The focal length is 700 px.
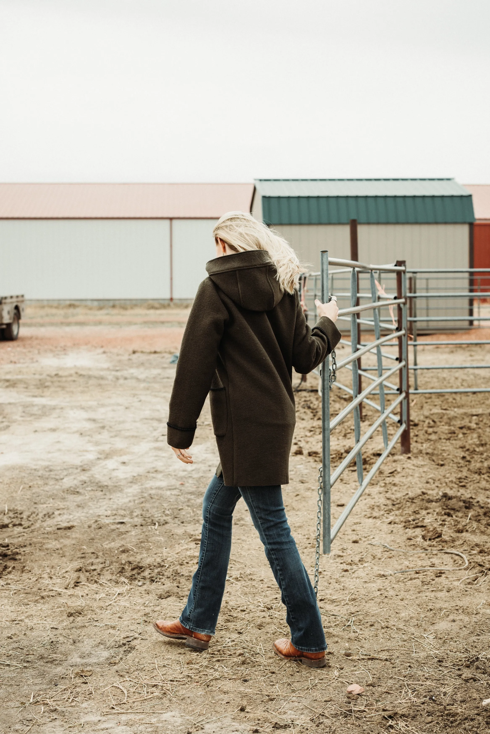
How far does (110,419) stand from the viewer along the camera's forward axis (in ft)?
24.3

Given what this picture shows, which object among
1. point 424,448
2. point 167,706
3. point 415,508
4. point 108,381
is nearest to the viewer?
point 167,706

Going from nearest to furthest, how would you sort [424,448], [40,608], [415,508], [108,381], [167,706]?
[167,706]
[40,608]
[415,508]
[424,448]
[108,381]

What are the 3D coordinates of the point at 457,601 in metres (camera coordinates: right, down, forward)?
(0.98, 1.08, 3.21)

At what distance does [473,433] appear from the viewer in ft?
21.8

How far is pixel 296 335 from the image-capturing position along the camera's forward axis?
8.64 feet

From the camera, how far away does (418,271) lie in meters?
7.12

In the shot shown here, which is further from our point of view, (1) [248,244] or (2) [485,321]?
(2) [485,321]

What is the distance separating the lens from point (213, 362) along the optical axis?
2463 millimetres

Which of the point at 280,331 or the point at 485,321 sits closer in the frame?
the point at 280,331

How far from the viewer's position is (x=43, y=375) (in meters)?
10.7

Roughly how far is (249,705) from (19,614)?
1266 mm

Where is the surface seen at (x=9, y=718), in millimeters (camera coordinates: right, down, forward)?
(-781, 1168, 2322)

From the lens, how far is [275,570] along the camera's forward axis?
102 inches

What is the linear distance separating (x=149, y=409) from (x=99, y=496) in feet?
10.2

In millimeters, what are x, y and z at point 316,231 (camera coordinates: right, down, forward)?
(1907, -3610, 18531)

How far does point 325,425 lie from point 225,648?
103 centimetres

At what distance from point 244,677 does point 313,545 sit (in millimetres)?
1427

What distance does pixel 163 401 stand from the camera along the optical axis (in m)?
8.49

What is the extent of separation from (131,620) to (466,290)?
18.1 metres

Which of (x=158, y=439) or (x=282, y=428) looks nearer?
(x=282, y=428)

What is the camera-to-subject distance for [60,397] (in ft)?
28.7

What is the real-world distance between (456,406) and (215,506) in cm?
610
